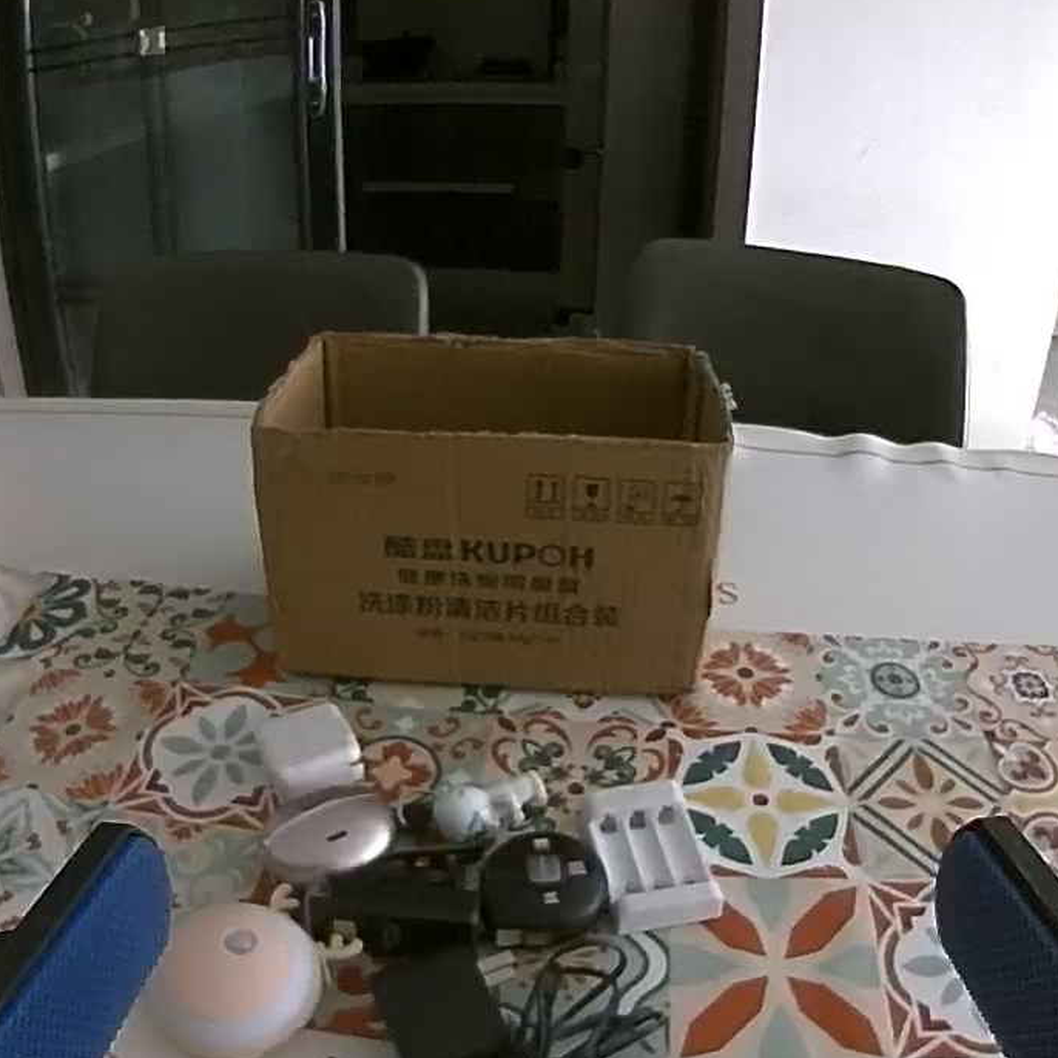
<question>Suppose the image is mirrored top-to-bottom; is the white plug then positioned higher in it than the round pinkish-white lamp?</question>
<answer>No</answer>
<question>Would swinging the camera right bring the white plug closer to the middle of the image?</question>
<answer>No</answer>
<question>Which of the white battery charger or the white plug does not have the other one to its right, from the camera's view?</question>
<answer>The white battery charger</answer>
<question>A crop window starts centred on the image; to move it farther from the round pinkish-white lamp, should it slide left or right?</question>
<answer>Right</answer>
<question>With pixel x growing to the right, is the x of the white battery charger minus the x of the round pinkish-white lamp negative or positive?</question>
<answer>Positive</answer>
